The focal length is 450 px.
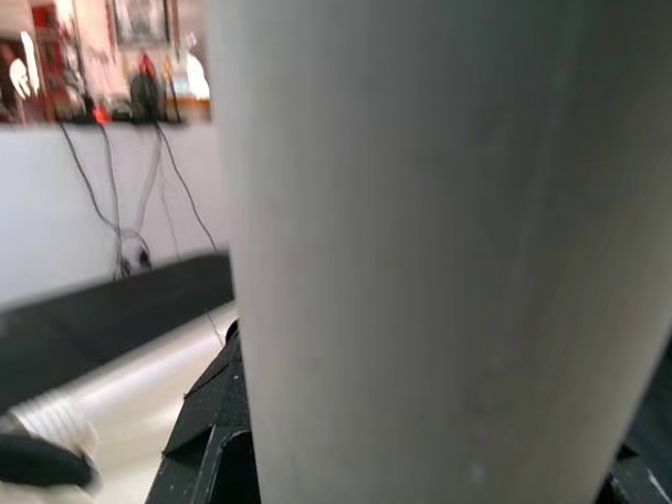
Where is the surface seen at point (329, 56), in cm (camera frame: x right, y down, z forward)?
(-0.1, -1.9, 4.2)

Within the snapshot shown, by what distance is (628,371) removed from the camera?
0.182 ft

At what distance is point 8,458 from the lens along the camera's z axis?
0.23m

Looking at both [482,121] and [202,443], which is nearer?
[482,121]

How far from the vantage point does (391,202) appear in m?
0.05

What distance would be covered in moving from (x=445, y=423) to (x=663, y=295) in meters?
0.03

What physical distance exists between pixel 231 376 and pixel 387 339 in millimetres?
34

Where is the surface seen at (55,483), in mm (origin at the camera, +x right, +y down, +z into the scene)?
(-150, 124, 240)

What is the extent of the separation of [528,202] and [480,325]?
14 millimetres

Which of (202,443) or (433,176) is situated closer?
(433,176)

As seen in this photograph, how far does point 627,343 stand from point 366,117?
0.04 metres

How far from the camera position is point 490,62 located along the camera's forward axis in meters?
0.04

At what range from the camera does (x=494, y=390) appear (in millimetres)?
52

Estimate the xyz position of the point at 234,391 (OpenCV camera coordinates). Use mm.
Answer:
(-16, 22, 71)

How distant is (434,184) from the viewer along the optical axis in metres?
0.04

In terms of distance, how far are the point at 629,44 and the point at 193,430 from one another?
0.07 m

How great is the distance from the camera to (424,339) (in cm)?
5.1

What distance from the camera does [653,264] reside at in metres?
0.05

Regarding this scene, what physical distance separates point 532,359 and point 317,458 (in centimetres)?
3.1

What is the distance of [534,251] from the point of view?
0.149 feet
